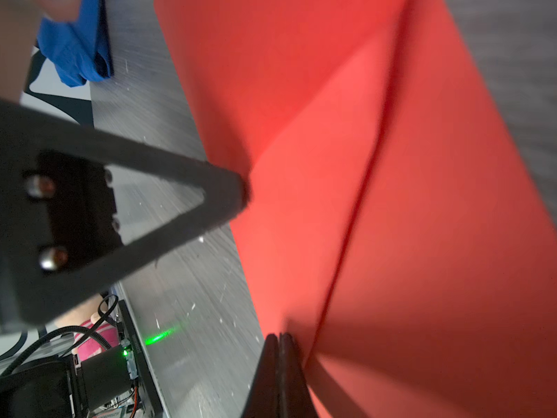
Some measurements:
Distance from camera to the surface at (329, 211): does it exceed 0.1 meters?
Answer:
no
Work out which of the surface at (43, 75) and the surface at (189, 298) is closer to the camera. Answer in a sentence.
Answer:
The surface at (189, 298) is the nearer one.
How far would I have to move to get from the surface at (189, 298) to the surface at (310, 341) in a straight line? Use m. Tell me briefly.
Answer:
approx 0.120 meters
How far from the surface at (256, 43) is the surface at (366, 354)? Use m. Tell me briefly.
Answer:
approx 0.097 meters
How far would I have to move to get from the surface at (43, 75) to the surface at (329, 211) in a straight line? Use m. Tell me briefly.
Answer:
~0.570 meters
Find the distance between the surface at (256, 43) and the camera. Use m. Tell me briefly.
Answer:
Looks like 0.076 meters.
